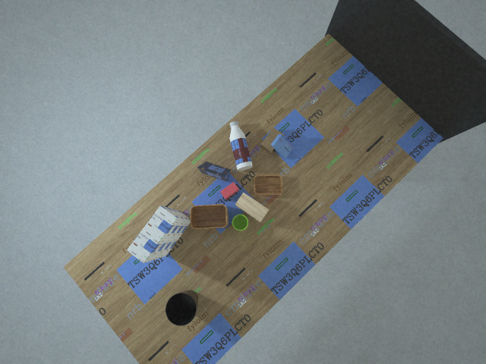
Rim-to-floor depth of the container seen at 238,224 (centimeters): 3.4 centimetres
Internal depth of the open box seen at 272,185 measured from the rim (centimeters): 1.9 centimetres
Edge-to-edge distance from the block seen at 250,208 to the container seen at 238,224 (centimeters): 1.1 centimetres
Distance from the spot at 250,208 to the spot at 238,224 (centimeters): 8.8 centimetres
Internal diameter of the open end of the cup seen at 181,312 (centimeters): 8.7 centimetres
